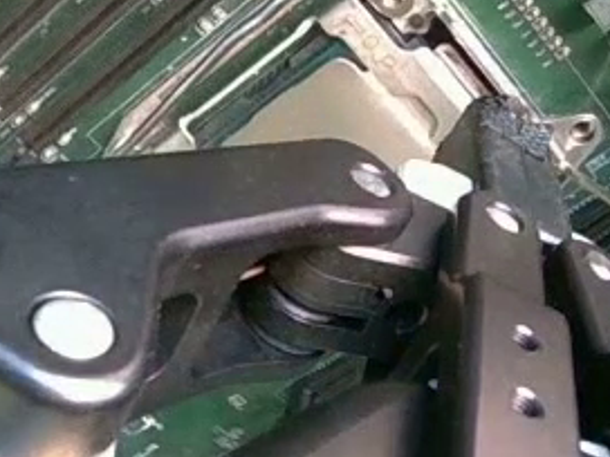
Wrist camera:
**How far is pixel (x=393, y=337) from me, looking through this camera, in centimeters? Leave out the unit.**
11.5

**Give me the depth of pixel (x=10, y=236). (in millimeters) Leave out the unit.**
79

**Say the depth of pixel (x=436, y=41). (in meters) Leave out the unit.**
0.183

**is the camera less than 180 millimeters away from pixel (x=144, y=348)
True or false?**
True

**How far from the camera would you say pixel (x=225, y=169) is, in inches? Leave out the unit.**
4.0

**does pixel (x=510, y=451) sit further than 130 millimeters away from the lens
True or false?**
False

